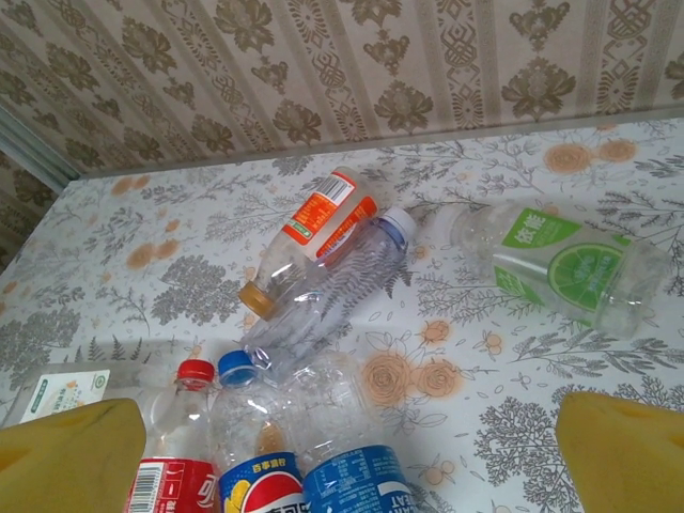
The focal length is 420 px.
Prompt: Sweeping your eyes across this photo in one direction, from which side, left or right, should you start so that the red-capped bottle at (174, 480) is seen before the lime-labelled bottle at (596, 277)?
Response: left

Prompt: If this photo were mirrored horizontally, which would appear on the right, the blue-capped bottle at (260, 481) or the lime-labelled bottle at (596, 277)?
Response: the blue-capped bottle

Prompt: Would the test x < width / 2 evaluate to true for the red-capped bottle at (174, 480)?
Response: yes

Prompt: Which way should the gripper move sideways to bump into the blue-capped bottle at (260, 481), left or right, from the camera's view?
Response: left

